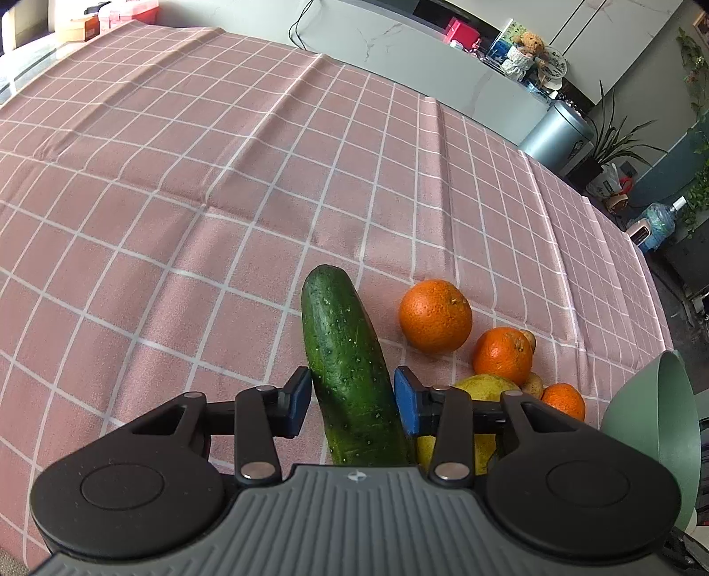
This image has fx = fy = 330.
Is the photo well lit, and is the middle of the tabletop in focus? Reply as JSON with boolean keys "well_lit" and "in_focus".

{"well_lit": true, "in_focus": true}

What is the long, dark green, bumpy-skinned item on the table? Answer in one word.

Cucumber

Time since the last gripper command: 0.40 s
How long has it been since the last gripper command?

0.40 s

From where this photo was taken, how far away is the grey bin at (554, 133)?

roughly 122.1 cm

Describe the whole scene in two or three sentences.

A black gripper reaches over a table covered with a pink cloth with white grid lines, with a cucumber between its fingers. Orange and yellow fruit and a green container are to the right. Behind the table are a counter with assorted items, a grey bin and some plants.

